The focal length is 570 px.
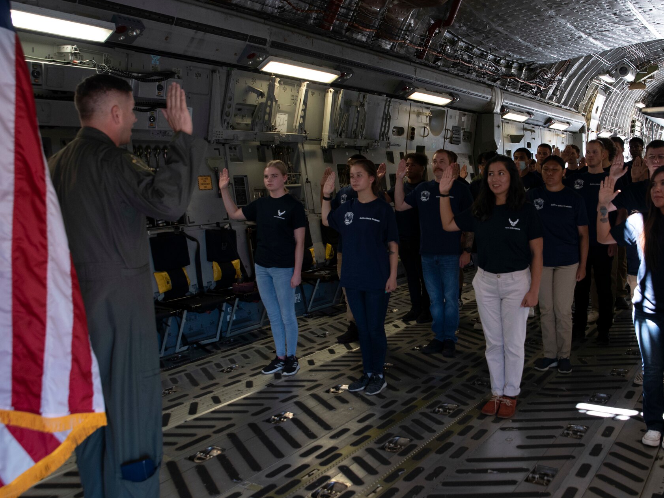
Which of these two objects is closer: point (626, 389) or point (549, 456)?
point (549, 456)

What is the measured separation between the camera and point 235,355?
20.6ft

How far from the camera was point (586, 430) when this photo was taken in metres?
4.05

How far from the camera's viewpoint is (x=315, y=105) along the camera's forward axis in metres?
8.62

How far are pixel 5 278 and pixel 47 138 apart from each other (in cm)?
443

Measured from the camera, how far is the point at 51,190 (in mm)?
2214

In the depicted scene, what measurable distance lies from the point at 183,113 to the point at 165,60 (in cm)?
437

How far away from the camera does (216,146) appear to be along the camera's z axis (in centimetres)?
744

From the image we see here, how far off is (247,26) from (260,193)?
222 centimetres

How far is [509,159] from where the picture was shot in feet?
14.1

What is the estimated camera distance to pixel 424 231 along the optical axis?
6.02 metres

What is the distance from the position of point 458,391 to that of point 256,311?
3253mm

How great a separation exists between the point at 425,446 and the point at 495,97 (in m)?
9.89

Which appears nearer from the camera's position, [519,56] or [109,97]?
[109,97]

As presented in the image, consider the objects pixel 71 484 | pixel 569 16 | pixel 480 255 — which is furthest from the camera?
pixel 569 16

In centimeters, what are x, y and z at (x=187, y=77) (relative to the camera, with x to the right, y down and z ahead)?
(-168, -200, 680)

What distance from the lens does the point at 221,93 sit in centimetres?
718

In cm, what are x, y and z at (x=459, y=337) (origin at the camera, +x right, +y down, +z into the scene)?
(148, 103, 659)

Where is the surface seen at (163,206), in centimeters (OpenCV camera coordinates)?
(-73, -19, 253)

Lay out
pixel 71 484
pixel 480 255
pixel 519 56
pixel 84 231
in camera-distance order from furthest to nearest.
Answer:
pixel 519 56 > pixel 480 255 > pixel 71 484 > pixel 84 231

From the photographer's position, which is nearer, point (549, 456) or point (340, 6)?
point (549, 456)

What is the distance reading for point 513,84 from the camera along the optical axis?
1332 cm

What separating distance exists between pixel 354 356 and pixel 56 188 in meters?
4.02
